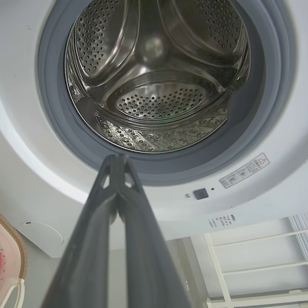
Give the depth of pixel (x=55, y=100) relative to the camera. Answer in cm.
Maybe 30.8 centimeters.
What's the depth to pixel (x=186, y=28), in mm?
About 571 millimeters.
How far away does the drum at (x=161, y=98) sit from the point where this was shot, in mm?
I'd say 708 millimeters.
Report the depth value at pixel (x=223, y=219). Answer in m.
It's roughly 0.426 meters from the lens.
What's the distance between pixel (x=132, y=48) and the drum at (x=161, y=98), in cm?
Around 18.5 centimeters.
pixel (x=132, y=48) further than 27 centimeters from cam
Yes
